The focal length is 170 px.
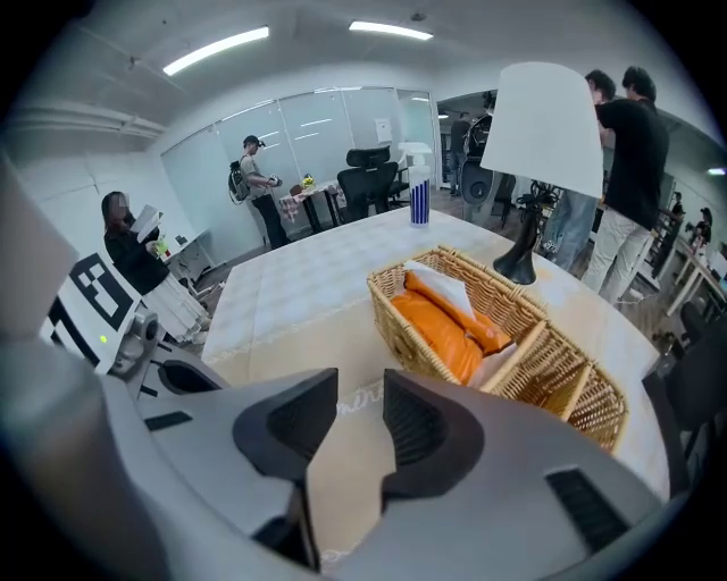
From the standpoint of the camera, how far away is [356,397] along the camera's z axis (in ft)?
0.573

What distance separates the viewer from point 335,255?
1.491 feet

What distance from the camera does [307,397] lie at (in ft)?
0.231

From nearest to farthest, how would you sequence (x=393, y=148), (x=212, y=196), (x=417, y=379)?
1. (x=417, y=379)
2. (x=212, y=196)
3. (x=393, y=148)

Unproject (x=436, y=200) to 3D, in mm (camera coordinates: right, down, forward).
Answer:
(1323, -1623, 2775)

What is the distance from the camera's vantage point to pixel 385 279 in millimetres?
213

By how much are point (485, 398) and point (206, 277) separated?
11.777 feet

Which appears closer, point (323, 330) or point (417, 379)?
point (417, 379)

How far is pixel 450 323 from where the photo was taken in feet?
0.473

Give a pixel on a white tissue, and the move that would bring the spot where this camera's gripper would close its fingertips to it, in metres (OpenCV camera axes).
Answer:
(442, 285), offset (0.087, -0.057, 0.059)

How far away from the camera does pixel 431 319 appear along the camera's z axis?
152 mm

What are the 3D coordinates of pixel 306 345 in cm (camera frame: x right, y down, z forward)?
(-8.7, 8.5, 24.7)

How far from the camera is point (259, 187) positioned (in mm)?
1743

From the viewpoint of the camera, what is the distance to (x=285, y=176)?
2.283 metres

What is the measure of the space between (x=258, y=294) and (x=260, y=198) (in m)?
2.132

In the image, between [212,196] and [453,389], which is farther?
[212,196]

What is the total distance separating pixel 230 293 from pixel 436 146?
4.185m

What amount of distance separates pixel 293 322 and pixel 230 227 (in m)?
3.121
